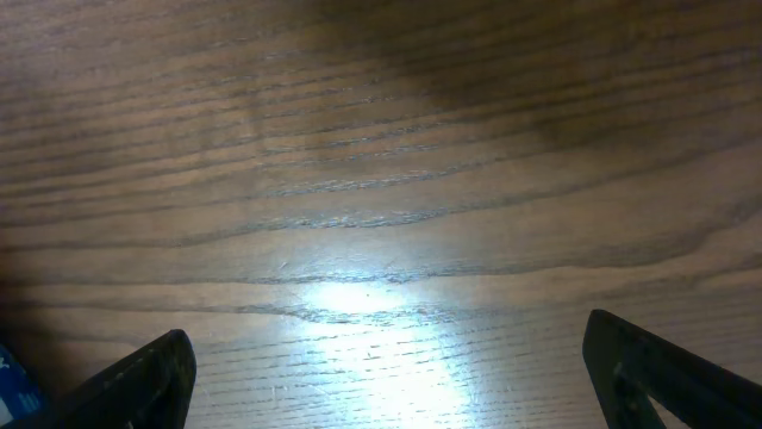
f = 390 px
What is the projected distance from the fingertips to the blue snack packet @ (x=22, y=399) along the approach direction, in mm? A rough figure will do. Answer: 59
For the blue snack packet @ (x=22, y=399), what's the left/right correction for the gripper, in mm? A rough figure will do. Answer: left 173
What vertical offset, in the gripper frame, lies between the blue snack packet @ (x=22, y=399) and the gripper's approach axis, in mm? A rough figure will do. Answer: down 89
